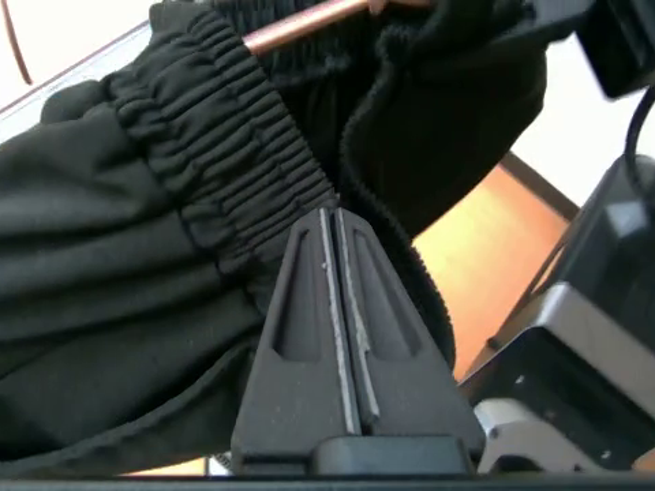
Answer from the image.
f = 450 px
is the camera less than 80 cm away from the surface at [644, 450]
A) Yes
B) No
A

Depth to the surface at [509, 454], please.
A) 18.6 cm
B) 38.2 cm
B

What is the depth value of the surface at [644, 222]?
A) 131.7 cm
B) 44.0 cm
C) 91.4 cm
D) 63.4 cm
B

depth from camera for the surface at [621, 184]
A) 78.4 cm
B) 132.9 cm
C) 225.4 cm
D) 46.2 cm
D

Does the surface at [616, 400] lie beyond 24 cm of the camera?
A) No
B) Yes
B

